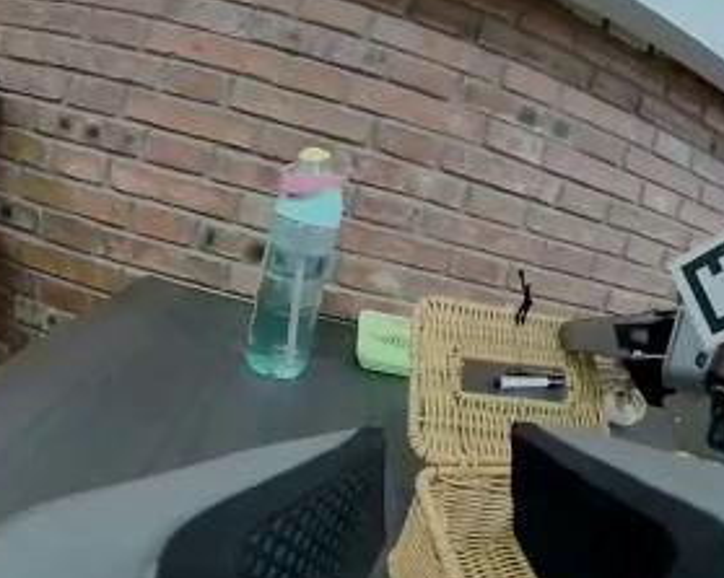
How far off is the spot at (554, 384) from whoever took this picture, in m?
0.300
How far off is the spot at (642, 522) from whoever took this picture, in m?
0.058
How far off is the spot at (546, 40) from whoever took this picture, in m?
0.570
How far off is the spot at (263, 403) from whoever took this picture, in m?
0.442
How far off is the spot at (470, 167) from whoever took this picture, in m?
0.641
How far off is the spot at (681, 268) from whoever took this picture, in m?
0.199
